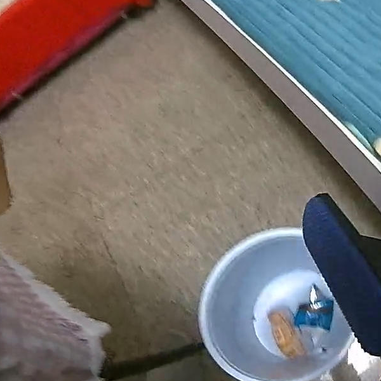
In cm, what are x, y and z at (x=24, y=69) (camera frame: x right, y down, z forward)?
(-57.0, -39.8, 121.0)

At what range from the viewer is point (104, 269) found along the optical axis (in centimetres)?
98.3

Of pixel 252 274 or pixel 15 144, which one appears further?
pixel 15 144

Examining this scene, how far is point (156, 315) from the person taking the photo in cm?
89.0

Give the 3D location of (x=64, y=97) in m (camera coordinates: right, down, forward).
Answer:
(-0.436, -0.313, 1.278)

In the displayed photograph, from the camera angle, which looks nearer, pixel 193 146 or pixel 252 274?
pixel 252 274

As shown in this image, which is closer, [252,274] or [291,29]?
[291,29]

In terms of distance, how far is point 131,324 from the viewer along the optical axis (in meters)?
0.902

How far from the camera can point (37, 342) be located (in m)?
0.319

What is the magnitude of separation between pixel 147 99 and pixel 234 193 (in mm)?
416

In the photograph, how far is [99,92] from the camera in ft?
4.021

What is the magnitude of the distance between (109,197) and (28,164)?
0.367 m

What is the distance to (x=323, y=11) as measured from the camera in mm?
506

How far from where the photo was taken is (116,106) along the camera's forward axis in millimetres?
1178

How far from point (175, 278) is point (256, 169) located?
31.9 centimetres

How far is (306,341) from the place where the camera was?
0.727 metres

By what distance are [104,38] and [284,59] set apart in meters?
0.986
